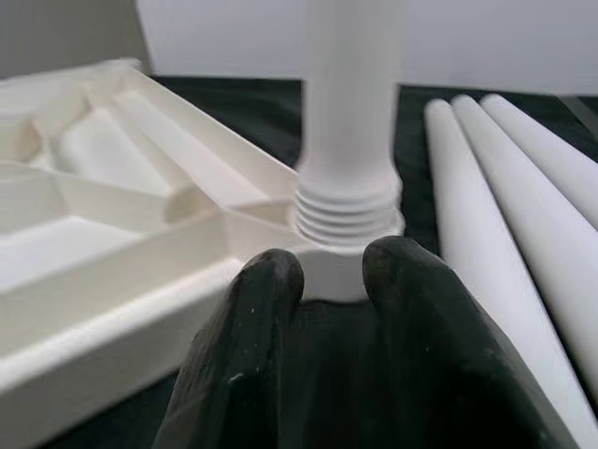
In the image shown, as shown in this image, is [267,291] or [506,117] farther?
[506,117]

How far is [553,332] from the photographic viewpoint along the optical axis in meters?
0.125

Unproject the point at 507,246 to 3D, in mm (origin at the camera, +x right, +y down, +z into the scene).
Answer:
(89, 11, 158)

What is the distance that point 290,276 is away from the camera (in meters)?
0.086

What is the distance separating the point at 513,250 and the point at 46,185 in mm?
238

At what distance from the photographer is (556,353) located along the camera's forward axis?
11.4 cm

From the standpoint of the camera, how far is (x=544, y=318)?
12.7cm

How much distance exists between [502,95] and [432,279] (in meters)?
0.420

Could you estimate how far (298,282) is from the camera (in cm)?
9.4

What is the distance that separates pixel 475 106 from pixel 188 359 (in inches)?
12.42

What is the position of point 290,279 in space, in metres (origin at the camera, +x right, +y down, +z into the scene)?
(-0.002, 0.013, 0.085)

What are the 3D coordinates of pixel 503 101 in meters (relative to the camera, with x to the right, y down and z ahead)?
(0.176, -0.102, 0.321)

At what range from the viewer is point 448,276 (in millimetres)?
71

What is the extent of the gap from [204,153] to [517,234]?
0.673ft

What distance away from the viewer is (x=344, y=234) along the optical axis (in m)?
0.134

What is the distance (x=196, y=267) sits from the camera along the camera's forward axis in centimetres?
16.8

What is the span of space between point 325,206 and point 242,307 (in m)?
0.071

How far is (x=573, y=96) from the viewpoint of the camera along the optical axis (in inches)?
15.80

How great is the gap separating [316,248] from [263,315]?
7.5 centimetres
